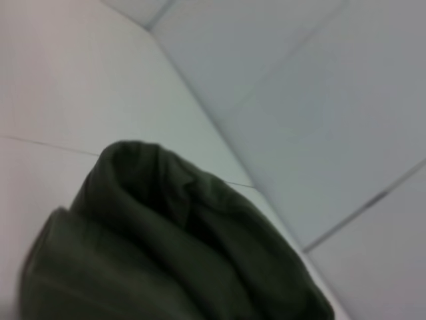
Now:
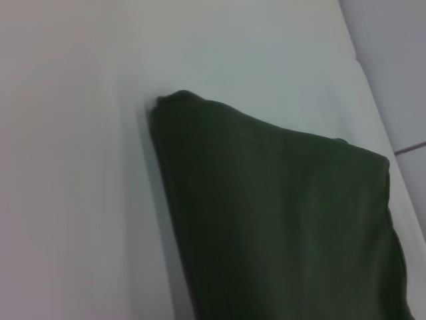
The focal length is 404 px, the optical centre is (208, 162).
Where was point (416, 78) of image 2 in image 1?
[310, 194]
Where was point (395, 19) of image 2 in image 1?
[281, 155]
